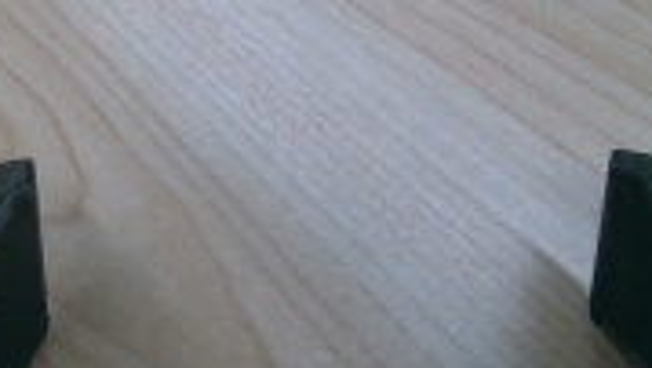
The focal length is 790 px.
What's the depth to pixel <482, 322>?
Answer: 4.2 inches
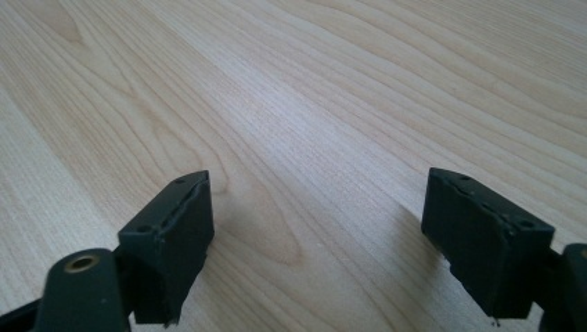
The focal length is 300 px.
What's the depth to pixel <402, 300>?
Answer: 3.6 inches
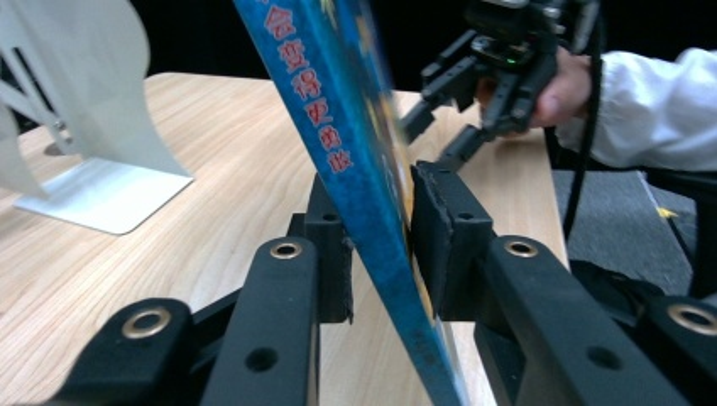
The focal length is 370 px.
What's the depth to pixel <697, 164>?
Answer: 13.4 inches
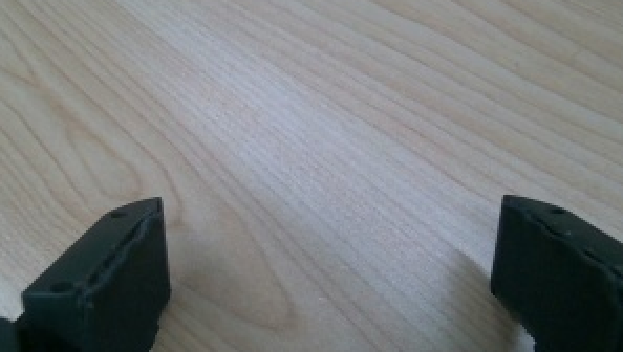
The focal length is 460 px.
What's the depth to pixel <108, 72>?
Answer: 5.3 inches
